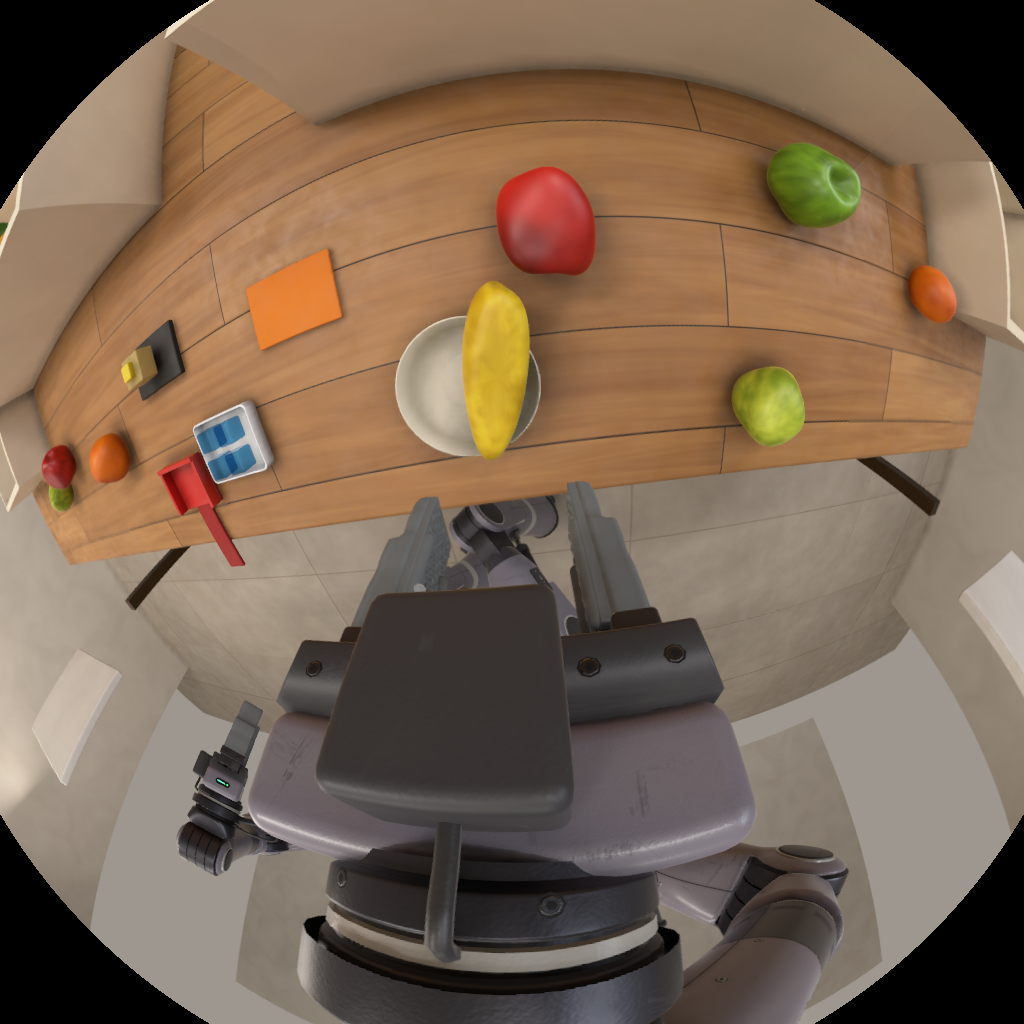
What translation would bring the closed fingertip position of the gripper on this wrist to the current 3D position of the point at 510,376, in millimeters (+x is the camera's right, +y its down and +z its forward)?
(2, -119, 136)

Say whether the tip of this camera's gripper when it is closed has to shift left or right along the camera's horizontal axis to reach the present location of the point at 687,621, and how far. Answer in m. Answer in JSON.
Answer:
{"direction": "right", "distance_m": 0.041}

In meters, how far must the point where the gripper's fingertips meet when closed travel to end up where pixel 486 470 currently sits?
0.291

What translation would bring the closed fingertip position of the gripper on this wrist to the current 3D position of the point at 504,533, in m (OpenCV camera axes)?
(-0.015, 0.050, 0.713)

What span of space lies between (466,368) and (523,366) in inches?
1.93

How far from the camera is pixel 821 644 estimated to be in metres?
1.913

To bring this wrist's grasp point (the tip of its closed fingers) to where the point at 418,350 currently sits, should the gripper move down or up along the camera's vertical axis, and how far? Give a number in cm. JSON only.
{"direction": "up", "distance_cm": 17.0}

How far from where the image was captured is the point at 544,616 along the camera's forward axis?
5.0cm

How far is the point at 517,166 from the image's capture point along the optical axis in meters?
0.250

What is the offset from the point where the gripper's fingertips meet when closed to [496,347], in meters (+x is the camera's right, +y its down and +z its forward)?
(-0.010, -0.137, 0.116)

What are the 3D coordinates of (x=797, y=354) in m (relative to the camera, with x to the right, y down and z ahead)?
(0.382, -0.211, 0.339)

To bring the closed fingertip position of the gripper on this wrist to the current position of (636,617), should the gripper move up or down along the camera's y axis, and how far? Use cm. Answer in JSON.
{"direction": "down", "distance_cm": 2.4}

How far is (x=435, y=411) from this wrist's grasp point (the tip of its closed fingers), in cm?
27.2

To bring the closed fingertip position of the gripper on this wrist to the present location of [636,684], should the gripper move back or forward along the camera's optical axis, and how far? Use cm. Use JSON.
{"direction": "back", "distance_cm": 9.9}

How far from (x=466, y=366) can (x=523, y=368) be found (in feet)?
0.161

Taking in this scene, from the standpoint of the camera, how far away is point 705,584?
1.503 metres

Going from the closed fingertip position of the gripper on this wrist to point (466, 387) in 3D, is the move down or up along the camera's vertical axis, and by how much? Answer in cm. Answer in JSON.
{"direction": "up", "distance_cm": 11.2}

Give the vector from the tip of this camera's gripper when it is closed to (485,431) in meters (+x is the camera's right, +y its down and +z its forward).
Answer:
(-0.022, -0.078, 0.173)

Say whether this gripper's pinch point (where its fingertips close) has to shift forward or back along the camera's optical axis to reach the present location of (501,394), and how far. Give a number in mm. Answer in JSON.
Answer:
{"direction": "forward", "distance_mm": 147}

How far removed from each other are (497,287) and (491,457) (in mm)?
167
